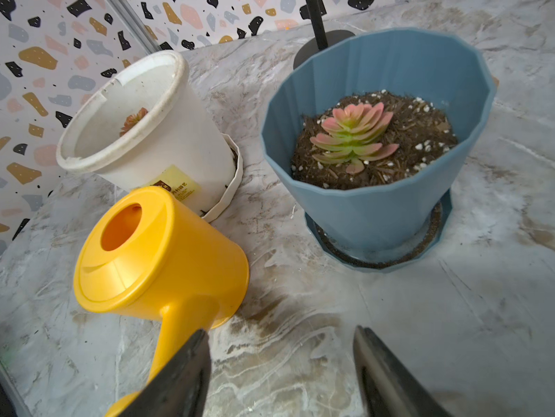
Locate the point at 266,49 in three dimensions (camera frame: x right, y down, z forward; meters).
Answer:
(-0.023, -0.314, 0.493)

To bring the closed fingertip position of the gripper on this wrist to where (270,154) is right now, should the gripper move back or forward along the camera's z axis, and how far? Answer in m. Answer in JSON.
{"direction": "forward", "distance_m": 0.067}

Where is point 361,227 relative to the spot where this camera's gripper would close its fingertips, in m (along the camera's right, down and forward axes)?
(0.053, -0.038, 0.059)

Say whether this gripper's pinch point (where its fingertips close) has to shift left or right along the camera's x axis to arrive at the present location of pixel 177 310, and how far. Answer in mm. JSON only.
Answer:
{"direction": "left", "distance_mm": 77}

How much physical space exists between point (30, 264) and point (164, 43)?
621 mm

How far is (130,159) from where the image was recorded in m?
0.229

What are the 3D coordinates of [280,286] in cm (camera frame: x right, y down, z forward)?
(0.3, 7.5, 24.2)

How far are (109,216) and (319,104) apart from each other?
207 millimetres

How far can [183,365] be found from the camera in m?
0.074

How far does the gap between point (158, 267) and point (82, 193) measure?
0.484 m

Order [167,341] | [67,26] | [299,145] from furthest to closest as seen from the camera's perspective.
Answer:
[67,26] → [299,145] → [167,341]

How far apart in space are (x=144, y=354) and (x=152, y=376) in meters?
0.160

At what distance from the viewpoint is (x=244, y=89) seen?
0.451m

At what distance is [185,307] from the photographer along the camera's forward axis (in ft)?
0.585

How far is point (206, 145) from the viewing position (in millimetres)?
282

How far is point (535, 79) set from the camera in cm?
23.9

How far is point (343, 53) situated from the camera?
0.188 meters

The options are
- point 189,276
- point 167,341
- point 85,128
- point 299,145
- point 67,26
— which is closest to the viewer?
point 167,341

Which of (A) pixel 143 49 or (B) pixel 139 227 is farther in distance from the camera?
(A) pixel 143 49

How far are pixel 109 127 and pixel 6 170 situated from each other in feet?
1.462

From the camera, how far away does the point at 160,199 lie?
182mm

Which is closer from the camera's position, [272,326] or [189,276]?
[189,276]

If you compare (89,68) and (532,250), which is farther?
(89,68)

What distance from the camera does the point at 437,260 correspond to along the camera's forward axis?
199 mm

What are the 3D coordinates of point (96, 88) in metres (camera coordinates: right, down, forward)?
(-0.488, -0.301, 0.642)

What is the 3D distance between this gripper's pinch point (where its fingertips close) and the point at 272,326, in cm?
14.4

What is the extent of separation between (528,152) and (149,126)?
349 mm
